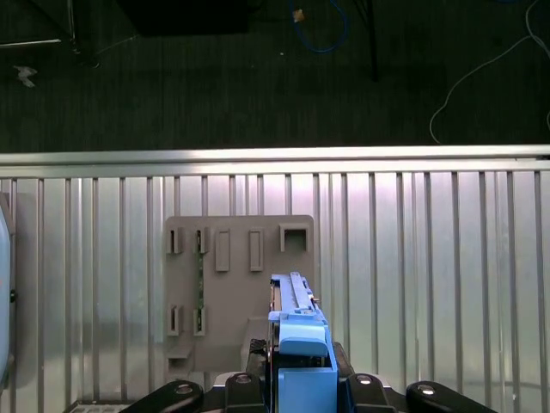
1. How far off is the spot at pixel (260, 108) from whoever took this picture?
1.3 m
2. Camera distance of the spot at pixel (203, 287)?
0.5 m
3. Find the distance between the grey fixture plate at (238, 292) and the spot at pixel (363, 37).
1.2 m
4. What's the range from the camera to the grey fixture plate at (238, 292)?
0.5 m
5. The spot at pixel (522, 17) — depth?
1.3 m
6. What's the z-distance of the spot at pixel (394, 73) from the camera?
1.3 m
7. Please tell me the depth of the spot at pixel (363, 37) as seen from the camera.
1.3 m
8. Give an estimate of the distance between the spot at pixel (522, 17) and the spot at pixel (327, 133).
0.9 m
